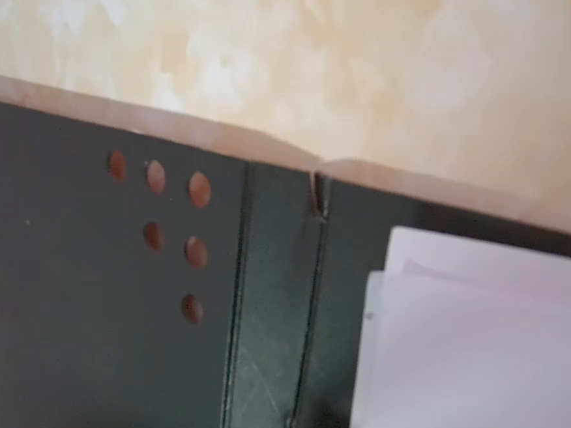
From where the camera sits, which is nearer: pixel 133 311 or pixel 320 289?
pixel 320 289

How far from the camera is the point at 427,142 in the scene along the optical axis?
0.278ft

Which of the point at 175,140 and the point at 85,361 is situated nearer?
the point at 175,140

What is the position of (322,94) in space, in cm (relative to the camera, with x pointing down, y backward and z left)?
(-2.3, -9.7, -0.8)

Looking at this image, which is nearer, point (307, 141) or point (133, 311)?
point (307, 141)

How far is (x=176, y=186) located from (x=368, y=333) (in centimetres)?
6.0

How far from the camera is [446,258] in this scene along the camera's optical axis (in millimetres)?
80

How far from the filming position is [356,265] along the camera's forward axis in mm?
91

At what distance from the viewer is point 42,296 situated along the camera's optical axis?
15.4 cm

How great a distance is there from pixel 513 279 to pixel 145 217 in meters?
0.093

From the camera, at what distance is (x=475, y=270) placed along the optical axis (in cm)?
7.8

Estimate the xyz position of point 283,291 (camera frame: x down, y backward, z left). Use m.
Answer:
(0.017, -0.101, 0.000)

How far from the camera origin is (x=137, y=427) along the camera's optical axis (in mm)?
135

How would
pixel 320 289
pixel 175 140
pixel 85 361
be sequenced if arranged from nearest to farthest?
pixel 320 289 < pixel 175 140 < pixel 85 361

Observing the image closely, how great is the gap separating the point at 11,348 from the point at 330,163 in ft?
0.494

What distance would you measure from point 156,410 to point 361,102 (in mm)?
102

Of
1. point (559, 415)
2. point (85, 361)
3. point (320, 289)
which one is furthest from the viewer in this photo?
point (85, 361)

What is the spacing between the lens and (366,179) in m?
0.092

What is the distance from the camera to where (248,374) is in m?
0.109

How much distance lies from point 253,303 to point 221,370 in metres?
0.022

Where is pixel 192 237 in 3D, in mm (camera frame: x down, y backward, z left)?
(6, -114, 24)

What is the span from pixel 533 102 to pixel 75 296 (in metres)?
0.138

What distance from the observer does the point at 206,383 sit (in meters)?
0.117
